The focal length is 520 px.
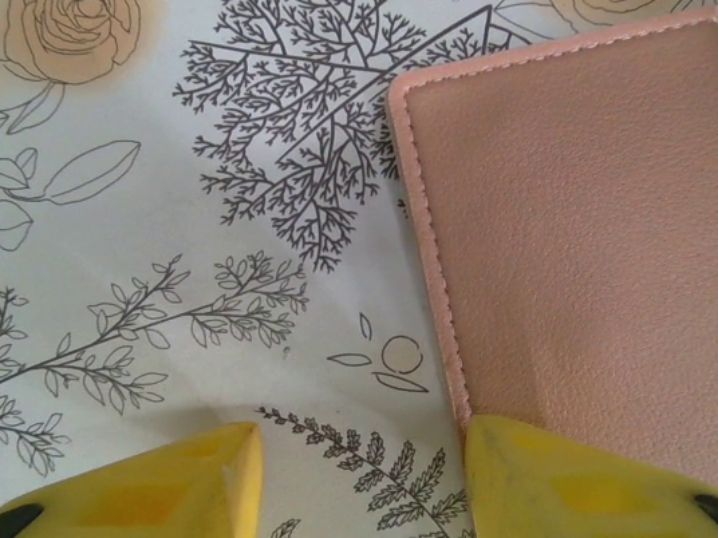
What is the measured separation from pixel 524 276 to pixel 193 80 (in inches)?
2.84

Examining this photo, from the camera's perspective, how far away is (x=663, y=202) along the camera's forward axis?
9.6 cm

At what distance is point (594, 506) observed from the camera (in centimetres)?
7.2

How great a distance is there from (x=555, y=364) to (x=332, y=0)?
3.15 inches

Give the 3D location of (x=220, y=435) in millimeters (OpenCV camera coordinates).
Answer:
(-22, 27, 85)

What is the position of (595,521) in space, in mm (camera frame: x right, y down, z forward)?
(27, 29, 60)

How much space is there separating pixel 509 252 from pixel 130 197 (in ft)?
0.24

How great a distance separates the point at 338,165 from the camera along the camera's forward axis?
0.10m

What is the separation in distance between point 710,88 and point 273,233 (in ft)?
0.28

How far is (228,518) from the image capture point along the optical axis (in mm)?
74

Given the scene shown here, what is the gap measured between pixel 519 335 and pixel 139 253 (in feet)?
0.24

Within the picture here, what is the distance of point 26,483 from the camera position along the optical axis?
98 millimetres

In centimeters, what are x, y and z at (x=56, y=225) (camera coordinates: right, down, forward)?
(-5.8, -0.8, 9.8)

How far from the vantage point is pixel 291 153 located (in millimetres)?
98

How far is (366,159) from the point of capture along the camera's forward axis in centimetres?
9.8

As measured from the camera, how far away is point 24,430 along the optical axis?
9.8cm

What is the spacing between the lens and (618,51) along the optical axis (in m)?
0.10

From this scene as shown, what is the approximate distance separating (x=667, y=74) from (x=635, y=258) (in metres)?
0.04
